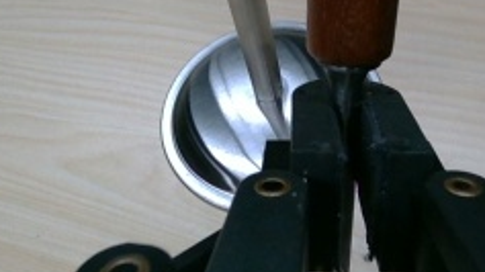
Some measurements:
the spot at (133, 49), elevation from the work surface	0.0 cm
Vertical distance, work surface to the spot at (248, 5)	10.8 cm
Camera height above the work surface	25.1 cm
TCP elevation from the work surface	15.4 cm
